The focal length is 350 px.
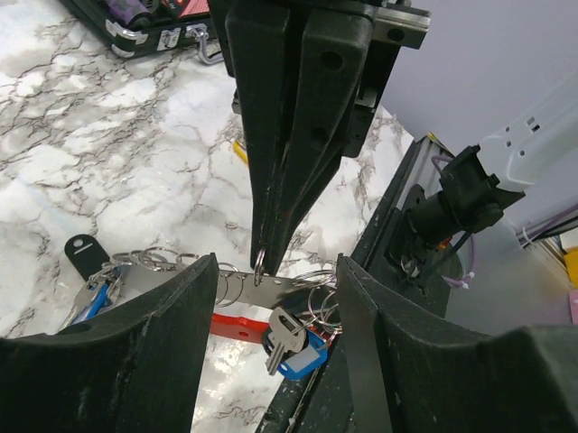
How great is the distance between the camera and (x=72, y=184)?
10.92 inches

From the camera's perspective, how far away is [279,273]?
34.7cm

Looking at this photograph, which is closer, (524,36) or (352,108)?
(352,108)

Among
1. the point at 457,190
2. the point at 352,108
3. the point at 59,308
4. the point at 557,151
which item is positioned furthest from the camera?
the point at 457,190

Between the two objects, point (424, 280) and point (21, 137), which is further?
point (424, 280)

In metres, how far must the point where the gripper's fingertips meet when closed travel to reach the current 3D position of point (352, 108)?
0.077

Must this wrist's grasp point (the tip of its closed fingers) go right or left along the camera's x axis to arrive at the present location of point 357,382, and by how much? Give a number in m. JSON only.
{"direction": "right", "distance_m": 0.027}

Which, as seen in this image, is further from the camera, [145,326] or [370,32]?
[370,32]

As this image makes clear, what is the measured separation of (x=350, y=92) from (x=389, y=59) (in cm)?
3.5

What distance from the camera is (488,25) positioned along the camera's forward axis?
591mm

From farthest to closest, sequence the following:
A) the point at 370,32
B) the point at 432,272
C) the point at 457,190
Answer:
1. the point at 432,272
2. the point at 457,190
3. the point at 370,32

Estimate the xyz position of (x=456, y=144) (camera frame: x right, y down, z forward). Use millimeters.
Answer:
(342, -157, 728)

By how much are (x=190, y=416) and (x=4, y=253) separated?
7.88 inches

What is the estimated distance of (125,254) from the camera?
262 millimetres

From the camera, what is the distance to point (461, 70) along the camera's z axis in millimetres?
646

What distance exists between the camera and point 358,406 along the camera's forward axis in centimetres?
10.6

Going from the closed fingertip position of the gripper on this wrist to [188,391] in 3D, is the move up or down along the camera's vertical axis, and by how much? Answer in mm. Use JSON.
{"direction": "down", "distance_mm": 34}

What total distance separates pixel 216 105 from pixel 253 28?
32.1 centimetres

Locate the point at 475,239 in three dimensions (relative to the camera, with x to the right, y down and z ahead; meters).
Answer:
(0.326, 0.033, 0.623)

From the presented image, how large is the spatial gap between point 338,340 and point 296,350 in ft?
0.546

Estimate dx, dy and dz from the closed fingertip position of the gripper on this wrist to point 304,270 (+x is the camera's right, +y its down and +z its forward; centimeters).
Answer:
(2.0, 3.3, 22.0)

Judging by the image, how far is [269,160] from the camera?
0.155m

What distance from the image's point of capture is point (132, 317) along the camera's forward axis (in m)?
0.082

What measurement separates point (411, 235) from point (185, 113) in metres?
0.337

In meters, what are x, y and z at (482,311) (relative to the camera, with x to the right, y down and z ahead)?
(0.282, 0.134, 0.517)

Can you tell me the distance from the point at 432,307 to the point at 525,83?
450mm

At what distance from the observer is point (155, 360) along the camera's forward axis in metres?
0.084
